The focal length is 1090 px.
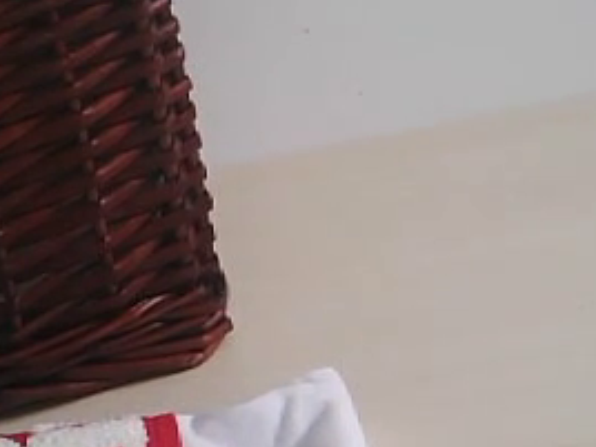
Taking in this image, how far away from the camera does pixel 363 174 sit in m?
0.670

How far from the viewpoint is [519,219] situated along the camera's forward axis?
595 millimetres

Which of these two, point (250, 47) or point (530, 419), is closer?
point (530, 419)

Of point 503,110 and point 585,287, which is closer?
point 585,287

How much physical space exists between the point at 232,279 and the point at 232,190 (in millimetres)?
114

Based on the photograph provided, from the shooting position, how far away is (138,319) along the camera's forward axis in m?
0.491

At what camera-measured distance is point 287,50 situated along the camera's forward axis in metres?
0.684

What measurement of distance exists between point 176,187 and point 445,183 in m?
0.219

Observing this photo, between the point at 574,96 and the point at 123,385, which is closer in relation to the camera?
the point at 123,385

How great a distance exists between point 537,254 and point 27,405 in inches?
10.26

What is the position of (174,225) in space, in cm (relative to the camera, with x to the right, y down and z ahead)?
(-5.5, 0.1, 48.1)

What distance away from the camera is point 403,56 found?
0.697m

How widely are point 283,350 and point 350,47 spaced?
0.249 m

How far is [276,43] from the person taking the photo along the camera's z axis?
2.232 ft

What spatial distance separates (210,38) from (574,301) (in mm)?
281

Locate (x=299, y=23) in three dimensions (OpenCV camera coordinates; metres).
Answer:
(0.000, -0.122, 0.675)

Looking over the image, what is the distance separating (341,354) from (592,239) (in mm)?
153

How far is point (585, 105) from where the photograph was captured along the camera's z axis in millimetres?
719

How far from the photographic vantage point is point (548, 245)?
1.859 feet

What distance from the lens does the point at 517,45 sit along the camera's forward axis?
0.703 metres

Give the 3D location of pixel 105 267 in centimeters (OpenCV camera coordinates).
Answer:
(-8.4, 1.9, 47.3)
